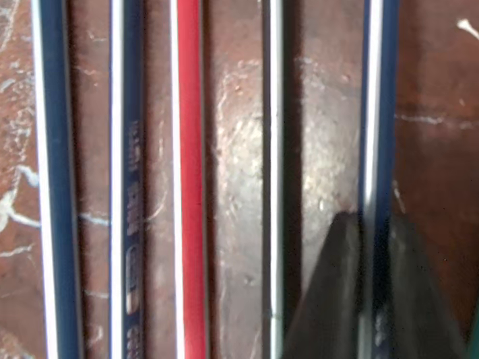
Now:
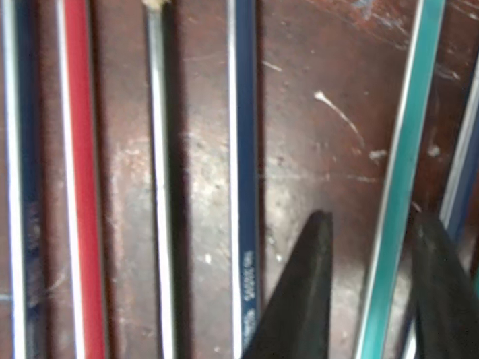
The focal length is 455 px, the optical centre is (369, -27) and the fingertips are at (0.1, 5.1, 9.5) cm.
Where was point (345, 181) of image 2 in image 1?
out of view
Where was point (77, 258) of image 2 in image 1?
[179, 186]
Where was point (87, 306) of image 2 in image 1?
[187, 239]
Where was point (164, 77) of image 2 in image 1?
out of view
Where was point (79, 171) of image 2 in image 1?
[184, 87]
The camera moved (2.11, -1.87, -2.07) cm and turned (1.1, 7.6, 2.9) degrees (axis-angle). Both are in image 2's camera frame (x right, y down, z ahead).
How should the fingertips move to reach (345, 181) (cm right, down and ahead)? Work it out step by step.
Same point in image 1: out of view, so can't triangulate
Depth by eye ≈ 12.0 cm
Right of the camera ≈ -0.6 cm
Down from the camera ≈ 5.1 cm
Offset = (right, down, depth) - fingertips = (-0.6, 5.1, 12.0) - (0.1, 5.1, 9.5) = (-0.7, 0.0, 2.5) cm
Would closing now pinch that exact spot? no
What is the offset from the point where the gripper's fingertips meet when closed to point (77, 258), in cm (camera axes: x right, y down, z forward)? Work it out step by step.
Same point in image 1: (179, 186)
Lens distortion: small
Corrected for the turn = (179, 186) rotated by (-1.1, -7.6, -2.9) degrees = (114, 223)
Disparity in x = 114 - 77 = 37 px
Pixels from centre = 114 - 369 = -255 px
Depth = (focal length * move right - pixels from centre * move ahead) / disparity = (455 * 2.11 - (-255) * (-2.07)) / 37 = (960.05 - 527.85) / 37 = 432.2 / 37 = 11.7 cm
Right of the camera ≈ -7.5 cm
Down from the camera ≈ 6.9 cm
Offset = (right, down, depth) - fingertips = (-7.5, 6.9, 11.7) - (0.1, 5.1, 9.5) = (-7.6, 1.8, 2.2) cm
Would closing now pinch that exact spot? no
